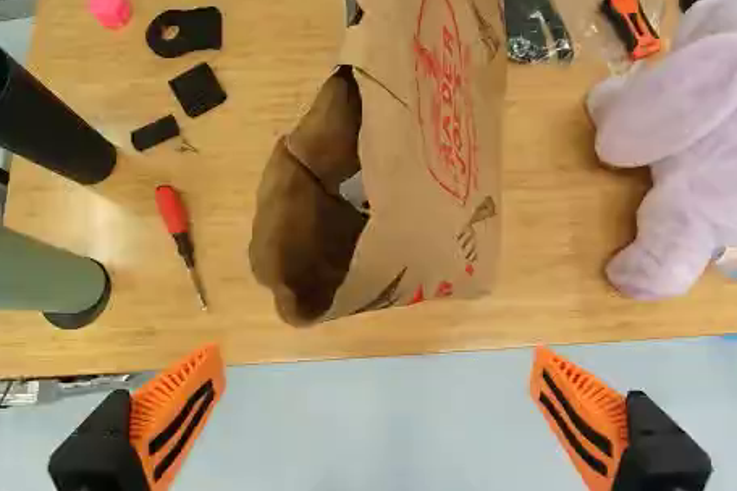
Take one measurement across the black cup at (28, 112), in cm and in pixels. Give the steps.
Real size ≈ 7.7 cm
Endpoints: (10, 150), (42, 85)
Size in the image = √((42 - 10)² + (150 - 85)²) = 72 px
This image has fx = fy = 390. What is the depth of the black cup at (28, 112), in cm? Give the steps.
Distance from the camera = focal length × real size / size in the image = 390 × 7.7 / 72 = 41.7 cm
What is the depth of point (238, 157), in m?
0.519
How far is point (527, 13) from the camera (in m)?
0.540
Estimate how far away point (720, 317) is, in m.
0.453
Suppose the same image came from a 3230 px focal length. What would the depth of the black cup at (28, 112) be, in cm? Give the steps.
Distance from the camera = focal length × real size / size in the image = 3230 × 7.7 / 72 = 345.4 cm
